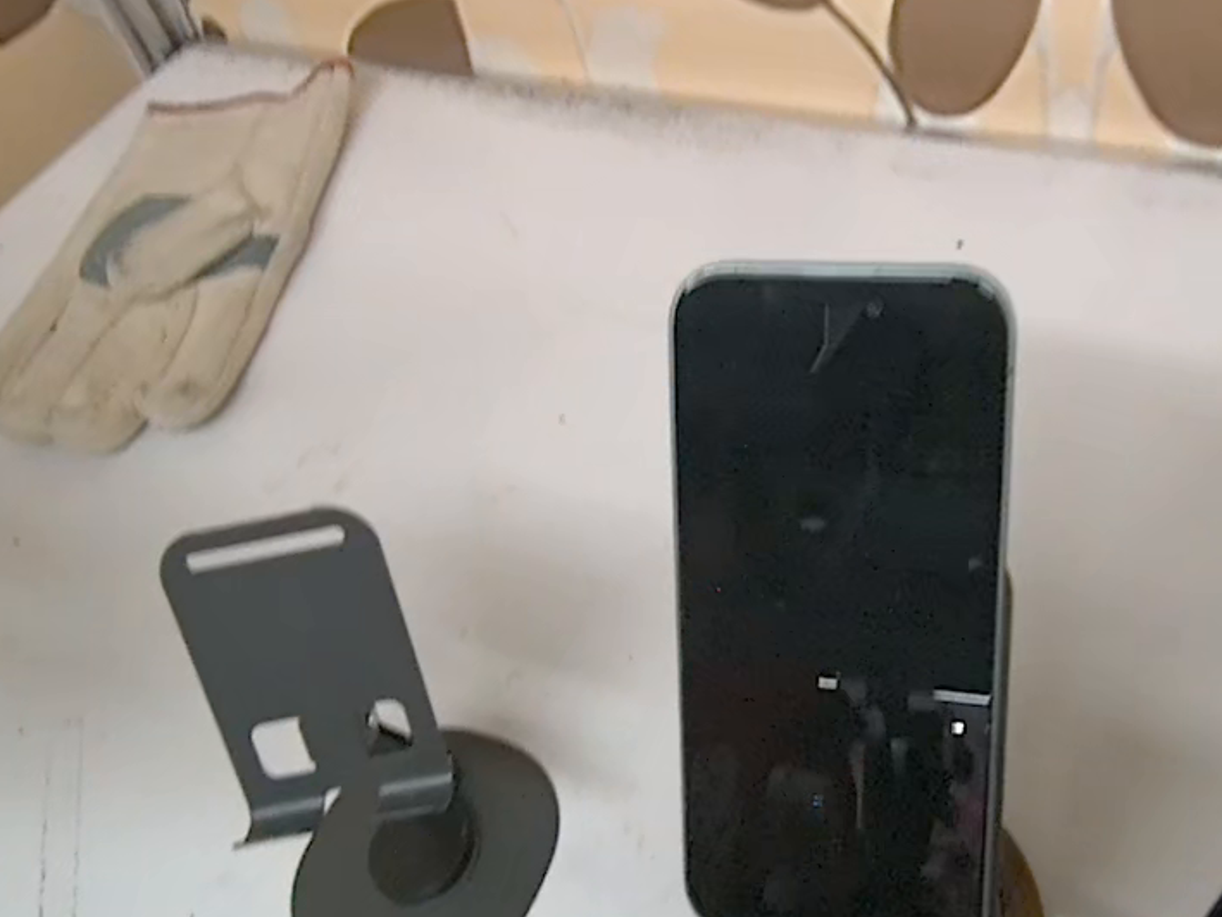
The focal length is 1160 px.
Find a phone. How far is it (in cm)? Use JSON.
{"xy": [833, 369], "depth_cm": 23.4}
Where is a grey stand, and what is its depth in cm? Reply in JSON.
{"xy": [340, 685], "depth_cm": 31.7}
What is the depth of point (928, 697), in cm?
24.9
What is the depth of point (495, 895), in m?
0.361
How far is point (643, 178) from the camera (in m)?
0.582
